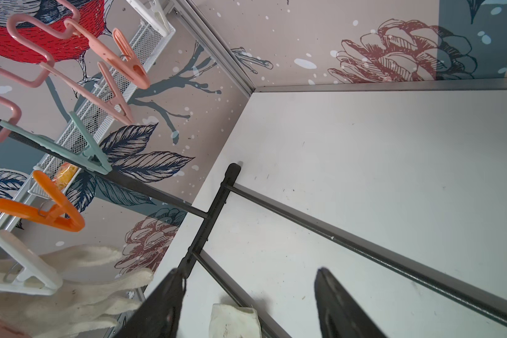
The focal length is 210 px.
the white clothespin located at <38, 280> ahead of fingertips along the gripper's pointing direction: 5.1 cm
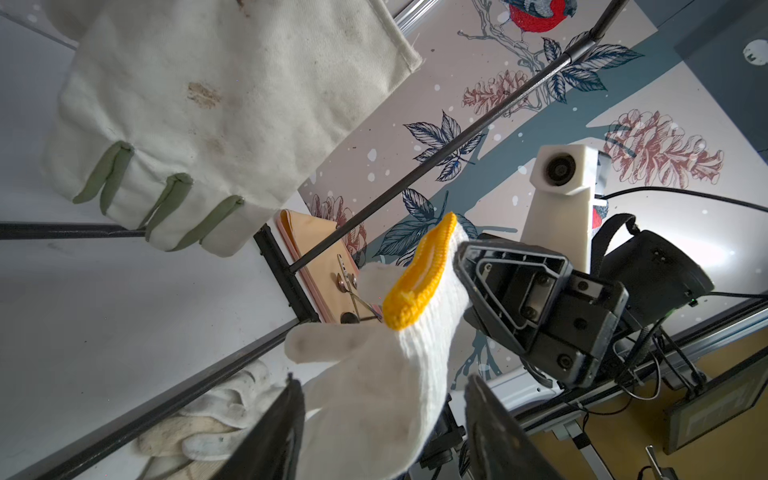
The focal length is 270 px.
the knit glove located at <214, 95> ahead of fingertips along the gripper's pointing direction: 13.1 cm
